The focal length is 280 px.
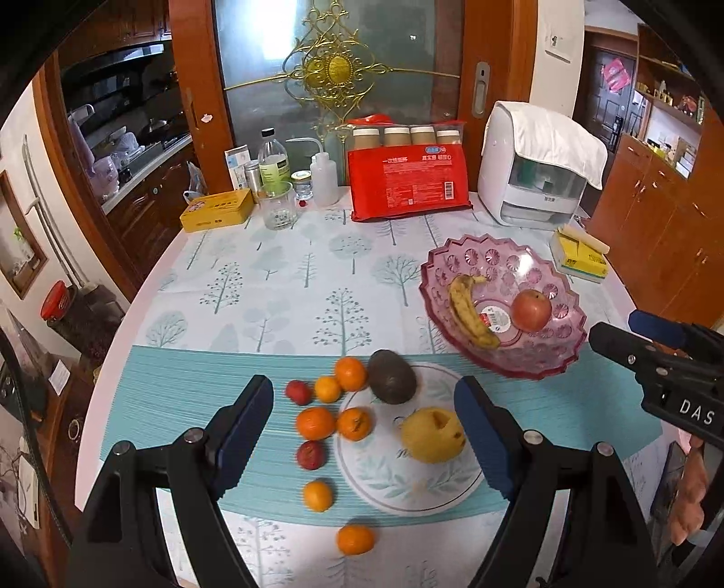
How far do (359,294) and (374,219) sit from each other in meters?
0.23

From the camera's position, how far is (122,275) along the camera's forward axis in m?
0.97

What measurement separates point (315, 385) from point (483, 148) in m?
0.66

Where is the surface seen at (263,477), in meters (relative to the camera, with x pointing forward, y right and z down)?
(0.275, -0.117, 0.206)

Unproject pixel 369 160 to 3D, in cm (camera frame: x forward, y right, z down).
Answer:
(49.9, 1.7, -29.0)

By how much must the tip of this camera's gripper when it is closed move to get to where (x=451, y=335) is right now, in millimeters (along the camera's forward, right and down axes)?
(190, 110, 0)

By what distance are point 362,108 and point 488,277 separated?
0.51m

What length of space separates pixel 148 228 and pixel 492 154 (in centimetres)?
164.2

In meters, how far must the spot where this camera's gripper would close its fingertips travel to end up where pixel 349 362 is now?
0.20

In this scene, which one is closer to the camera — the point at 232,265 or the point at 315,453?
the point at 315,453

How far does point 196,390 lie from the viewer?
34.4 centimetres

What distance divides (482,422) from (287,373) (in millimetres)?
320

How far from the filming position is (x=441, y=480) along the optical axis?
271 millimetres

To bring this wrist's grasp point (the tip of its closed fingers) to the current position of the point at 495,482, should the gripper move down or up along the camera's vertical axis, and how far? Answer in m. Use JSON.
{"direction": "down", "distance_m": 0.020}

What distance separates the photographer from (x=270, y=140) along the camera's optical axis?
1.781 feet

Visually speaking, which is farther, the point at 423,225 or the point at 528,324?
the point at 423,225

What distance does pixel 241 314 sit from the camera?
434 millimetres

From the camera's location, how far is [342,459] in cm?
29.3

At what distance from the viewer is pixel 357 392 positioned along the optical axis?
13.74 inches

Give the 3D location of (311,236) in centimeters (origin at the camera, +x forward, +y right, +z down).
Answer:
(56.2, -10.3, -14.7)

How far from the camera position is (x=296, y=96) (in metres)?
0.54

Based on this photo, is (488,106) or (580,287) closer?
(580,287)

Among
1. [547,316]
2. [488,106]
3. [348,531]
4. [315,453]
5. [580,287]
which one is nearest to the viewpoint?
[348,531]

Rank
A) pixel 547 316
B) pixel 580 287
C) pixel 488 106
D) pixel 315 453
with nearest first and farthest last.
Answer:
pixel 315 453, pixel 547 316, pixel 580 287, pixel 488 106

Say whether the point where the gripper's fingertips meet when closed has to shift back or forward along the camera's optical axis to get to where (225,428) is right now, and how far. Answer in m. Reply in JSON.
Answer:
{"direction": "back", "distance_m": 0.055}

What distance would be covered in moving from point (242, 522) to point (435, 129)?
2.557 feet

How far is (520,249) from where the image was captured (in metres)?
0.43
